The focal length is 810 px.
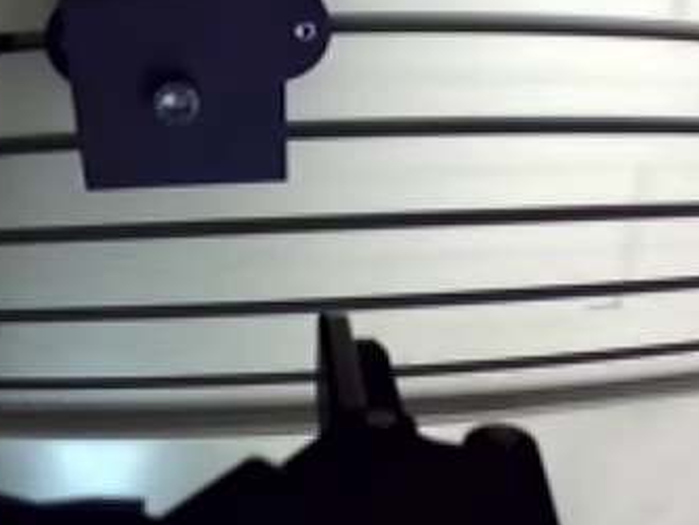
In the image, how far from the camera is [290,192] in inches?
14.76

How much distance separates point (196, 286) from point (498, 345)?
0.171m

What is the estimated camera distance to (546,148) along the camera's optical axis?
37.8 centimetres

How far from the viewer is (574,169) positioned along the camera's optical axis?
0.387 metres

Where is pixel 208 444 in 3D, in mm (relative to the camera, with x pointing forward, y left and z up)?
(443, 78, -103)

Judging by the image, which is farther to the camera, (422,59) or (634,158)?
(634,158)

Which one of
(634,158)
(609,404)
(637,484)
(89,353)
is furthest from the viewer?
(637,484)

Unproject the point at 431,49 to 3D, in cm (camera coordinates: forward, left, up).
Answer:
(34.3, -3.7, 9.3)

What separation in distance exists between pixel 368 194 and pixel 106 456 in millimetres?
220

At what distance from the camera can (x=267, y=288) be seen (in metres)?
0.405

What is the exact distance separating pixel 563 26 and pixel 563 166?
0.071 metres

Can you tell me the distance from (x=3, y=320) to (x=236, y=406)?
0.456ft

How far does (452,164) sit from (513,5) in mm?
82

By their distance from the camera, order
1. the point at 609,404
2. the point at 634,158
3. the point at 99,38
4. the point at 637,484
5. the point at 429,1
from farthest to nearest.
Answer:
the point at 637,484 > the point at 609,404 > the point at 634,158 > the point at 429,1 > the point at 99,38

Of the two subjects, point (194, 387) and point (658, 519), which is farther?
point (658, 519)

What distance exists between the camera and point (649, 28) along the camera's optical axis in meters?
0.353

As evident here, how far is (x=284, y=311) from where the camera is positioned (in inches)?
16.39

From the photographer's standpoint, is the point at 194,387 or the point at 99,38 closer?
the point at 99,38

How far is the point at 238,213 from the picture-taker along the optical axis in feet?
1.245

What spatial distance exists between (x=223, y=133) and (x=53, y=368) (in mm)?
212

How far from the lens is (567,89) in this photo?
14.23 inches

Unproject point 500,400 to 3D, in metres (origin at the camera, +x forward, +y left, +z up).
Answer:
(0.471, -0.091, -0.082)

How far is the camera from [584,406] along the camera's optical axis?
474 mm
